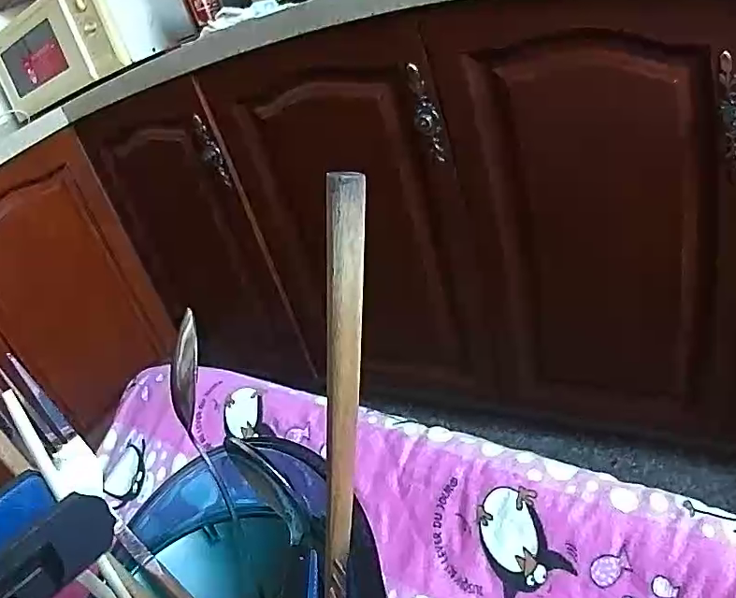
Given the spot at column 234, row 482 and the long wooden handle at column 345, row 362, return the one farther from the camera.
The spot at column 234, row 482

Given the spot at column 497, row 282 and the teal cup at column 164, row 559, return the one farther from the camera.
The spot at column 497, row 282

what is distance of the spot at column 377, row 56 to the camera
0.739 m

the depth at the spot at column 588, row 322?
0.827 m

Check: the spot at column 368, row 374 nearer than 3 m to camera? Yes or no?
Yes

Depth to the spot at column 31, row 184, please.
1.015 m

